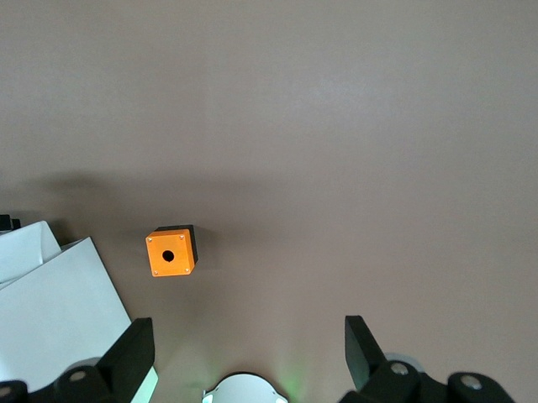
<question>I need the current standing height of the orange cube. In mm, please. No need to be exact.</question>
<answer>I'd say 62 mm.</answer>
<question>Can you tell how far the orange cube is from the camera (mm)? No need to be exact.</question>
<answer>It's 588 mm away.</answer>
